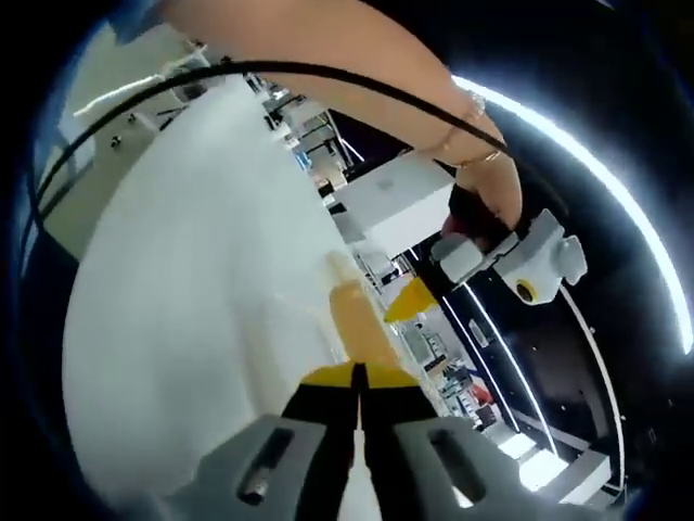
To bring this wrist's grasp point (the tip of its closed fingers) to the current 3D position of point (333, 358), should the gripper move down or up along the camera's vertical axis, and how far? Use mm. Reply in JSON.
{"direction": "down", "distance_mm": 69}

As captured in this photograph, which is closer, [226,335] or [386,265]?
[226,335]

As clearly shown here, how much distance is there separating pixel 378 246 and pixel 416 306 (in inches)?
130.76

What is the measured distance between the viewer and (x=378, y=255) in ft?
9.85

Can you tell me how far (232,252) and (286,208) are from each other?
0.33 m

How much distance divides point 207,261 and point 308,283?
220 mm

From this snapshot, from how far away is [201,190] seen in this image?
0.18 metres

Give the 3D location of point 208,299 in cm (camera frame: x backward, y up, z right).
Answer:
(-13.1, -2.4, -10.3)

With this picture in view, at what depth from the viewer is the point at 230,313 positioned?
146 millimetres

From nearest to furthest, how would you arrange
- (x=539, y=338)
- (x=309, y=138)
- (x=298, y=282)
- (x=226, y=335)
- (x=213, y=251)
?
1. (x=226, y=335)
2. (x=213, y=251)
3. (x=298, y=282)
4. (x=539, y=338)
5. (x=309, y=138)

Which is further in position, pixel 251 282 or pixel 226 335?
pixel 251 282

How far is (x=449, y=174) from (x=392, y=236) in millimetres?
1337

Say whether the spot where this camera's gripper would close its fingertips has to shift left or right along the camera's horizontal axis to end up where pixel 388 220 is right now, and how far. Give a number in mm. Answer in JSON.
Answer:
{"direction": "right", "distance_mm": 392}

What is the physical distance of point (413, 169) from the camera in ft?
11.00

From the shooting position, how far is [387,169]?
3.52 meters

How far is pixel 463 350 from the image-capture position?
15.868 ft

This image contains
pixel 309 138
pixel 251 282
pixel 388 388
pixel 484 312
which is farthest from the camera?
pixel 309 138

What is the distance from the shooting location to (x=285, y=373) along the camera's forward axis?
6.52 inches

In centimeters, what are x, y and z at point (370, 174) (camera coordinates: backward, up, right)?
(-358.2, 147.2, 17.5)

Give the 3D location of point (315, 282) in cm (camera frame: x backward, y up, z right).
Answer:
(-40.1, -3.5, -8.0)

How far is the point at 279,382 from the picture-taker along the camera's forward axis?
5.93 inches

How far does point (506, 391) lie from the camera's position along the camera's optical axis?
3938 mm

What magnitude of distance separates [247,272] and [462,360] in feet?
18.95

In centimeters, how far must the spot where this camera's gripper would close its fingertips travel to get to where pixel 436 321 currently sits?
567.1

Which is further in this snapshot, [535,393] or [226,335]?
[535,393]

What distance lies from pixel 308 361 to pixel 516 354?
15.765ft

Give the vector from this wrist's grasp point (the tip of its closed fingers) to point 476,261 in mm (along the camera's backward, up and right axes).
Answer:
(-40, 57, 83)
